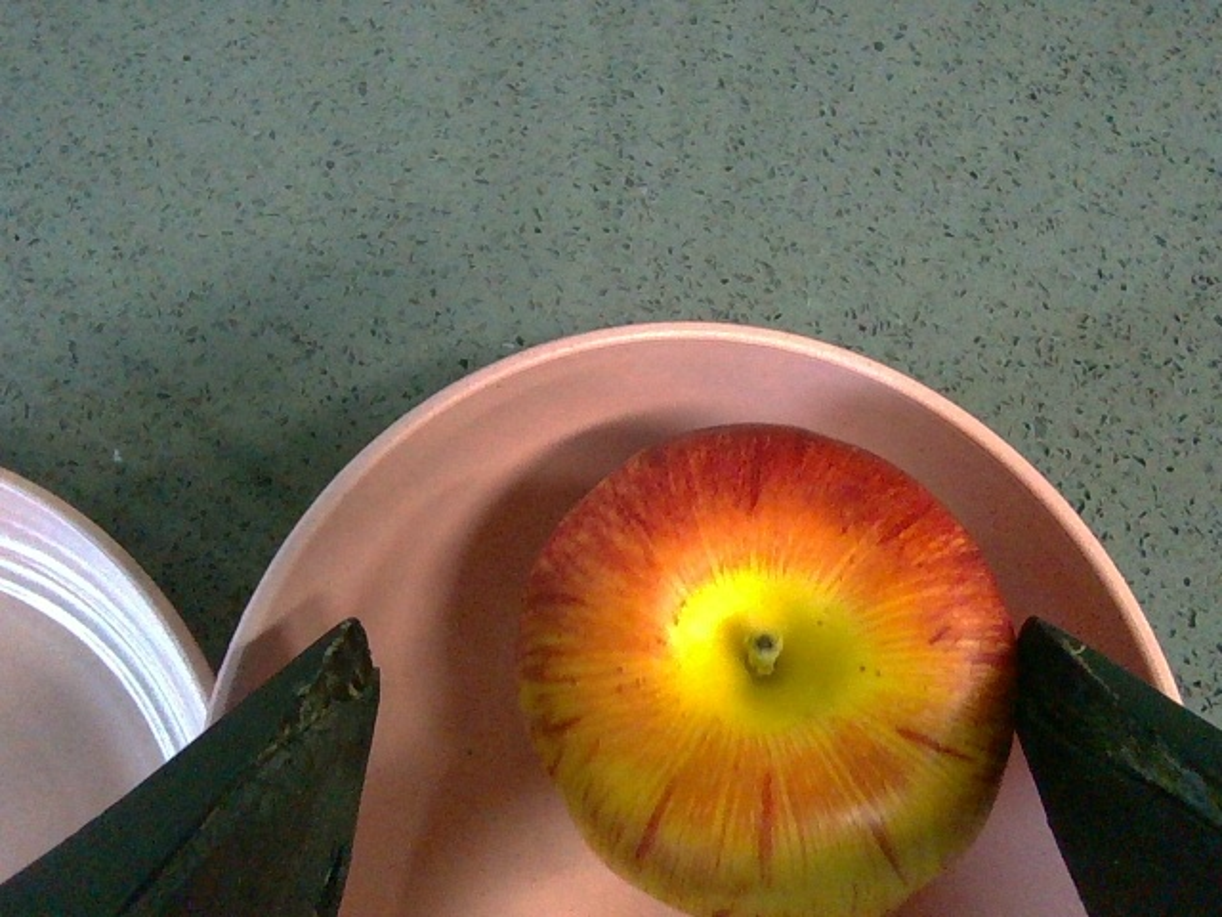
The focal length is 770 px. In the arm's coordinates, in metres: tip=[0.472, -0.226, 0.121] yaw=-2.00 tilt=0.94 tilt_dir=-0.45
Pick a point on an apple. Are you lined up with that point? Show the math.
Apple: at (768, 669)
Going straight down, the gripper lands at: (676, 630)
Offset right in the picture ≈ 0.010 m
Offset up in the picture ≈ -0.007 m
Picture right, in the arm's axes = (cos(yaw), sin(yaw)) = (cos(-2.00), sin(-2.00)) = (-0.416, -0.909)
Picture up, in the arm's axes = (-sin(yaw), cos(yaw)) = (0.909, -0.416)
Move = offset right × picture right + offset up × picture up = 0.010 × (-0.416, -0.909) + (-0.007) × (0.909, -0.416) = (-0.011, -0.006) m
Target = tip + move = (0.472, -0.226) + (-0.011, -0.006) = (0.461, -0.232) m
Distance to move = √((-0.011)² + (-0.006)²) = 0.013 m
Lined up (within 0.02 m)? 0.013 < 0.02, so yes
